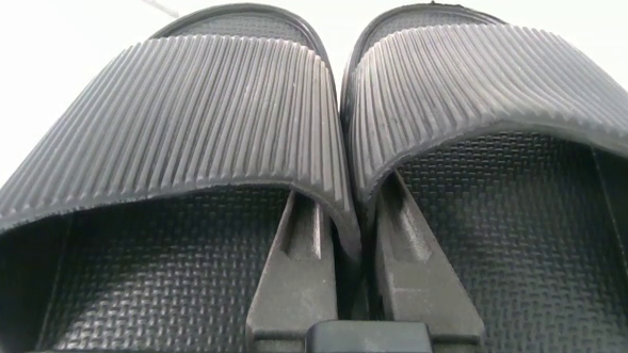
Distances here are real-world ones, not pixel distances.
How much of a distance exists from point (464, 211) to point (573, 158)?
4.0 centimetres

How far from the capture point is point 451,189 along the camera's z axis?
0.327 feet

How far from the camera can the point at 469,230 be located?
0.095 metres

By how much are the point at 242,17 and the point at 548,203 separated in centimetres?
12.0

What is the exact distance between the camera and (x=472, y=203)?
3.87 inches

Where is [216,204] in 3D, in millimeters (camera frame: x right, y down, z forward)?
(-27, 8, 97)

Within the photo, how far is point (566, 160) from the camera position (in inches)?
4.09

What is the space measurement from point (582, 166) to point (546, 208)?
20 mm

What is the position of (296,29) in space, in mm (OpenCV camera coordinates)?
(-6, -54, 126)

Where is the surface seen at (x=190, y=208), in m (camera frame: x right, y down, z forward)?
(-0.034, 0.009, 0.096)

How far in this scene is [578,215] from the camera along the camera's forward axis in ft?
0.316

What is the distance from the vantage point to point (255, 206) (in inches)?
3.85

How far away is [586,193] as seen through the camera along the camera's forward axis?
3.92 inches

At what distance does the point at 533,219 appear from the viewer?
0.096 m

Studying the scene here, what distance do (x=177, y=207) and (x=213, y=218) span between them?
11mm

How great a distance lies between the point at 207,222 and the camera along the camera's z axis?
0.312 ft
